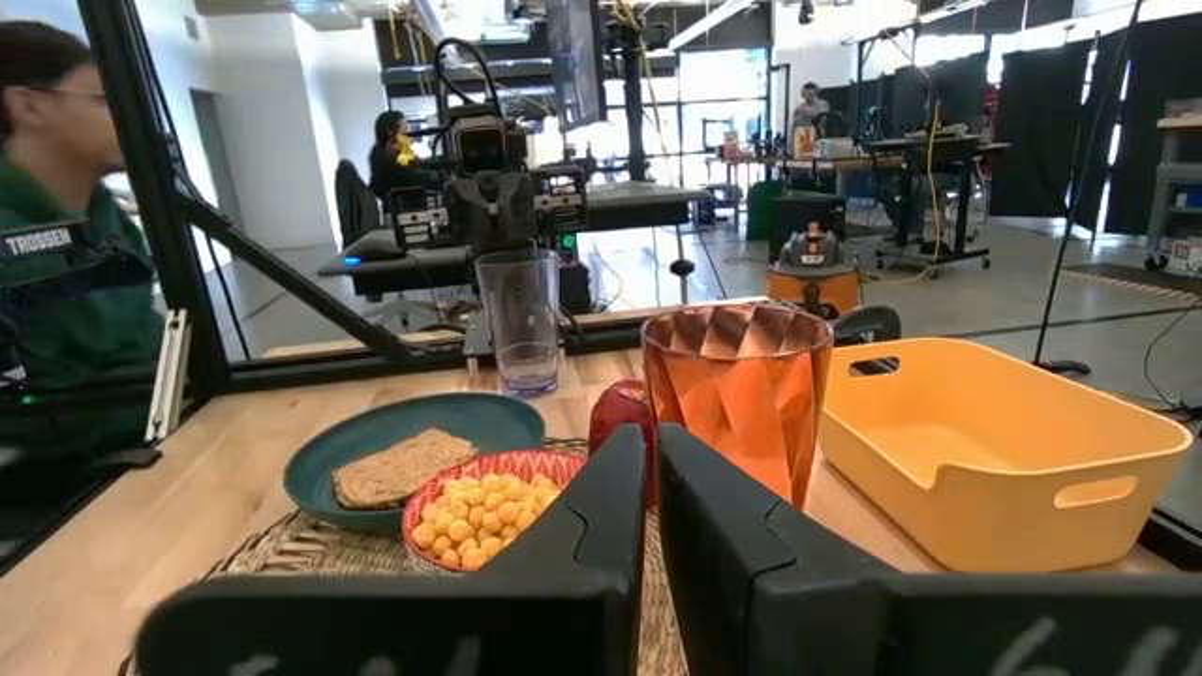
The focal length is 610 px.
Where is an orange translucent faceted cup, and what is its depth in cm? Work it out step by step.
Pixel: (754, 367)
Endpoints: (647, 383), (819, 412)
Size in the image = sqrt((819 - 647)**2 + (412 - 383)**2) = 174 px
True size ~ 7.9 cm
Distance = focal length * true size / size in the image = 610 * 7.9 / 174 = 27.7 cm
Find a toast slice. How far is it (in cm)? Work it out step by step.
Pixel: (385, 476)
Endpoints: (339, 499), (468, 443)
Size in the image = sqrt((468 - 339)**2 + (499 - 443)**2) = 141 px
True size ~ 10.5 cm
Distance = focal length * true size / size in the image = 610 * 10.5 / 141 = 45.4 cm
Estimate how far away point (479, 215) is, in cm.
53.7
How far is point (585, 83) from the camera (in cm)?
125.4
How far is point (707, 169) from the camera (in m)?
5.36
